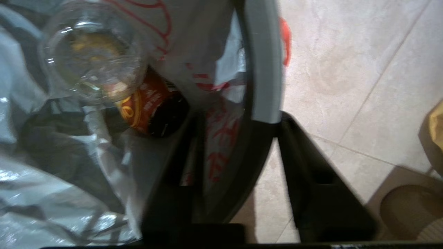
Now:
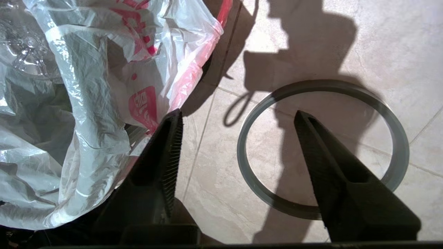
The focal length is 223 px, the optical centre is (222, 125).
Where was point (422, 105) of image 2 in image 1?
[352, 106]
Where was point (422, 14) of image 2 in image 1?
[353, 45]
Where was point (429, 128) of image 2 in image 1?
[355, 121]
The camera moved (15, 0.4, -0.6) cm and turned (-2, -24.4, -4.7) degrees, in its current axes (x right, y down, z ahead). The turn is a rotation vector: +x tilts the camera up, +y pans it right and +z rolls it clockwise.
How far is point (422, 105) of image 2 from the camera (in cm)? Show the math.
Match in image 1: (352, 106)
Lens distortion: small
Corrected for the turn = (352, 106) rotated by (2, 24.4, 4.7) degrees = (540, 108)
Shift in x = 540 - 422 = 118 px
Pixels from centre = 540 - 222 = 318 px
Depth = (focal length × move right - pixels from centre × move ahead) / shift = (223 × 15 - 318 × (-0.6)) / 118 = (3345 - (-190.8)) / 118 = 3535.8 / 118 = 30.0 cm
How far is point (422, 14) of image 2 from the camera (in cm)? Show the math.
Match in image 1: (353, 45)
Lens distortion: small
Corrected for the turn = (353, 45) rotated by (2, 24.4, 4.7) degrees = (556, 14)
Shift in x = 556 - 422 = 134 px
Pixels from centre = 556 - 222 = 334 px
Depth = (focal length × move right - pixels from centre × move ahead) / shift = (223 × 15 - 334 × (-0.6)) / 134 = (3345 - (-200.4)) / 134 = 3545.4 / 134 = 26.5 cm
